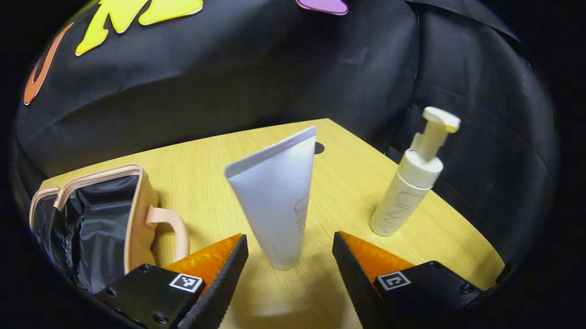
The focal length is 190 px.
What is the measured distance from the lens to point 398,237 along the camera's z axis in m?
0.201

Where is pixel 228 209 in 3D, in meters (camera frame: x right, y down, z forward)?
(-0.090, 0.073, 0.238)

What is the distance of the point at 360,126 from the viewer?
53.7 centimetres

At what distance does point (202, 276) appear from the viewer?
7.2cm

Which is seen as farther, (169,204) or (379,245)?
(169,204)

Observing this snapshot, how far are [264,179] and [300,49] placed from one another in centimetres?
40.4

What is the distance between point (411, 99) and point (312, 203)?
0.595 metres

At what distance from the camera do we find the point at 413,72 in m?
0.476

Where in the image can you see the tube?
(277, 197)

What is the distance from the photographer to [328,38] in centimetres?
34.1

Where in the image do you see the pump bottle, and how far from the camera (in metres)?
[409, 186], 0.145 metres

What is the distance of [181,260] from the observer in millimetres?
82

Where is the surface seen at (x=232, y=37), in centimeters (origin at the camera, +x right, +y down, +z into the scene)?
(-12.3, -29.2, 26.8)

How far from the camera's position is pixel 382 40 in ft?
1.242

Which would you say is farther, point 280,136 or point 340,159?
point 280,136

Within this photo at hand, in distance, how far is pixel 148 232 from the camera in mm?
147

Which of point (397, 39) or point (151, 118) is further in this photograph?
point (397, 39)

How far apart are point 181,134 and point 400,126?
71.6 cm

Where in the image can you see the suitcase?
[98,220]

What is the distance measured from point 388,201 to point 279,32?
16.22 inches
